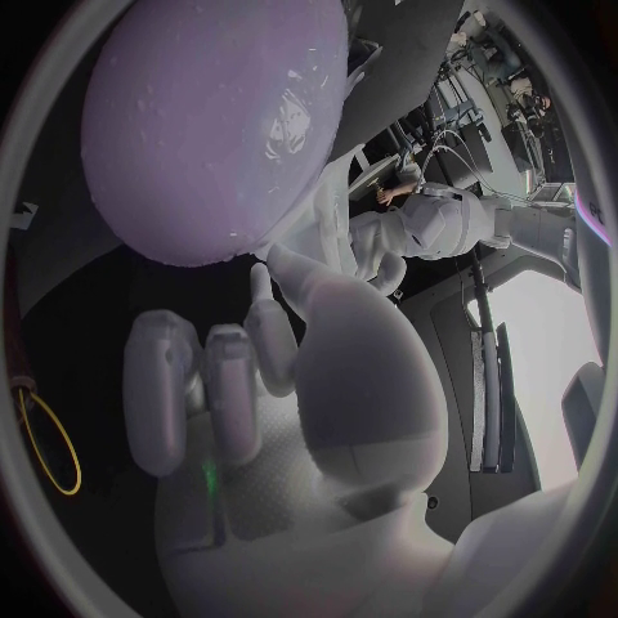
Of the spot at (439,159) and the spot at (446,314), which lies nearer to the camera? spot at (439,159)
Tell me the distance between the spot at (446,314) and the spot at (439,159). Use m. 2.58
